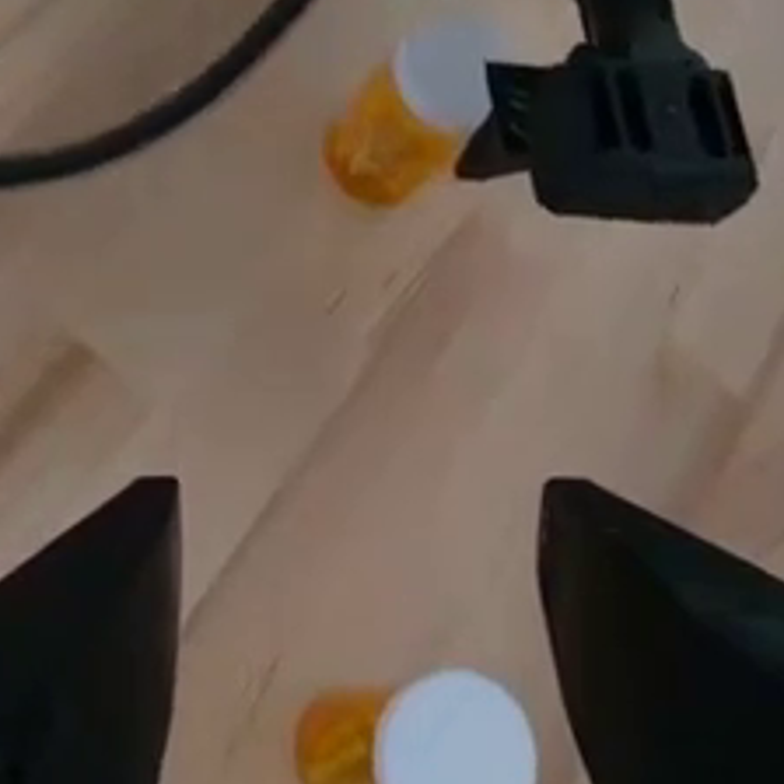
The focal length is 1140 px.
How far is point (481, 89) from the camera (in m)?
0.359
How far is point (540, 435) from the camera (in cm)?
40.9
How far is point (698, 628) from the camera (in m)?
0.075
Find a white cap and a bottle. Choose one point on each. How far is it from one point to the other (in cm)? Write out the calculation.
White cap: at (453, 750), depth ≈ 29.3 cm
Bottle: at (397, 138), depth ≈ 36.8 cm
Offset in the image plane ≈ 17.2 cm
Depth offset = 36.8 − 29.3 = 7.5 cm
Straight-line distance = √(offset in the image plane² + depth offset²) = √(17.2² + 7.5²) = 18.8 cm
